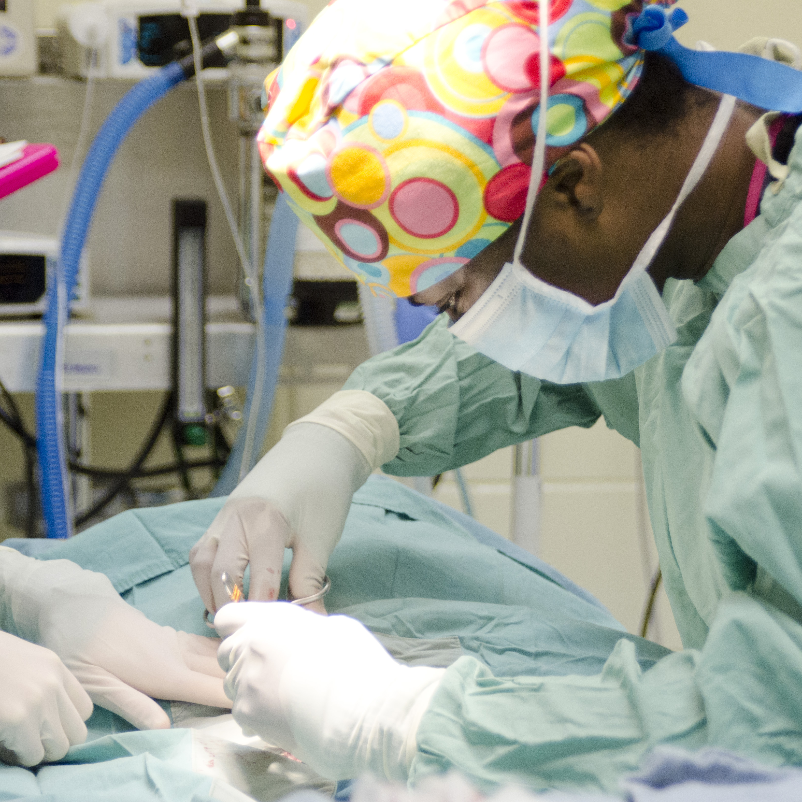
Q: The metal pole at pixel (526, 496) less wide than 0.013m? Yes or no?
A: no
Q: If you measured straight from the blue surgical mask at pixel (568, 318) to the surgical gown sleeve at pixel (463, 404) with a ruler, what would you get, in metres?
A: 0.25m
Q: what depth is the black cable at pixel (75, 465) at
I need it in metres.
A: 1.38m
